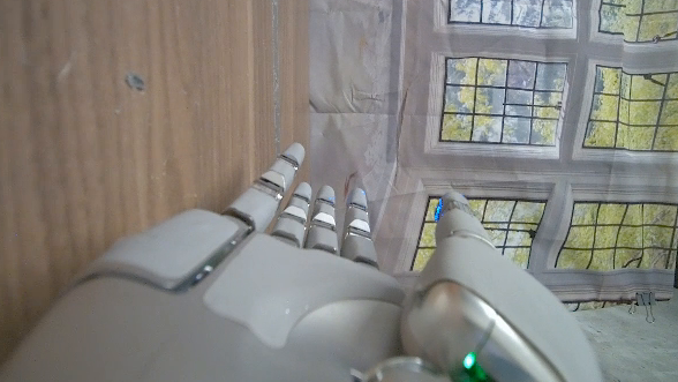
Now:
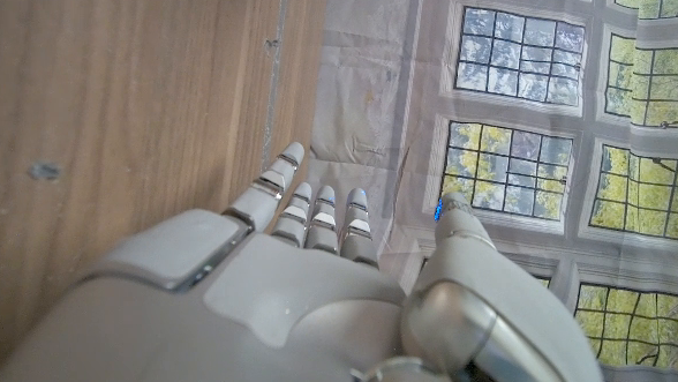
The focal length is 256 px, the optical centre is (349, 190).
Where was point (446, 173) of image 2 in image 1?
[445, 112]
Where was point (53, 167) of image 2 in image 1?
[140, 79]
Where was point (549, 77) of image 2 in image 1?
[543, 0]
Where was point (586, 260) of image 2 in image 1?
[579, 180]
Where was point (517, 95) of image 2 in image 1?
[511, 23]
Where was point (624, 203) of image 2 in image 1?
[615, 122]
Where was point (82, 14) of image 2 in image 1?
out of view
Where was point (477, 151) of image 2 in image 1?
[474, 86]
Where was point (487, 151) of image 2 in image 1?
[483, 85]
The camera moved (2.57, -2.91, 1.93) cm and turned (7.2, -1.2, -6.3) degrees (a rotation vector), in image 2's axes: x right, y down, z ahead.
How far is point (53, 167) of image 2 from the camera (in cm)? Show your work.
Same point in image 1: (140, 79)
Lens distortion: small, but non-square pixels can throw off triangulation
Depth ≈ 8.9 cm
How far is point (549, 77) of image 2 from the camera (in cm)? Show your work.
Same point in image 1: (543, 0)
Lens distortion: small, but non-square pixels can throw off triangulation
Depth ≈ 54.7 cm
